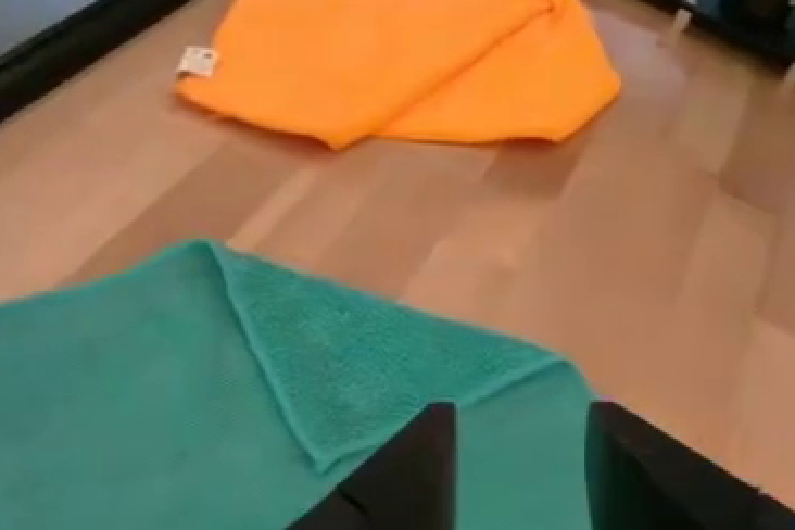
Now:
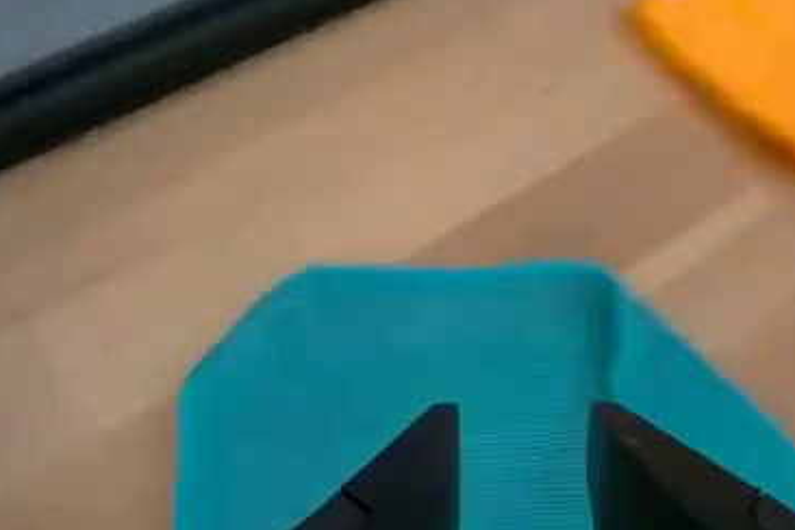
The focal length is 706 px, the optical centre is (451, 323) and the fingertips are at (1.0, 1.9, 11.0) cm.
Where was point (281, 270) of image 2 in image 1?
out of view
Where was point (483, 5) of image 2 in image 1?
[65, 117]
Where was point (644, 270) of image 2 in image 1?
[243, 235]
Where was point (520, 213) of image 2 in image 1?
[137, 230]
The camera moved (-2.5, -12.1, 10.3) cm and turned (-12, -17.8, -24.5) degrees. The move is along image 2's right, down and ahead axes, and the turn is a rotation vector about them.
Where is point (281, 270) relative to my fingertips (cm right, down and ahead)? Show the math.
Match in image 1: out of view, so can't triangulate
Depth ≈ 24.2 cm
Right of the camera = (x − centre x) × depth / focal length = (281 − 451) × 24.2 / 706 = -5.8 cm
Down from the camera = (y − centre y) × depth / focal length = (270 − 323) × 24.2 / 706 = -1.8 cm
From the fingertips = (right, down, depth) − fingertips = (-5.8, -1.8, 24.2) − (1.0, 1.9, 11.0) = (-6.8, -3.7, 13.2) cm
Would the fingertips close on that exact spot? no
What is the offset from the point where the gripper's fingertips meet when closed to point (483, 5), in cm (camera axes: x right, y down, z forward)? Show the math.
Match in image 1: (65, 117)
Lens distortion: small
With the camera's turn undone = (65, 117) rotated by (12, 17.8, 24.5) degrees = (433, -127)
Shift in y = -127 − 5 = -132 px
Pixels from centre = -127 − 323 = -450 px
Depth = (focal length × move down − pixels from centre × move ahead) / shift = (706 × (-12.1) − (-450) × 10.3) / (-132) = (-8542.6 − (-4635)) / (-132) = -3907.6 / (-132) = 29.6 cm
Right of the camera = (x − centre x) × depth / focal length = (483 − 451) × 29.6 / 706 = 1.3 cm
Down from the camera = (y − centre y) × depth / focal length = (5 − 323) × 29.6 / 706 = -13.3 cm
From the fingertips = (right, down, depth) − fingertips = (1.3, -13.3, 29.6) − (1.0, 1.9, 11.0) = (0.3, -15.2, 18.6) cm
Would the fingertips close on that exact spot? no
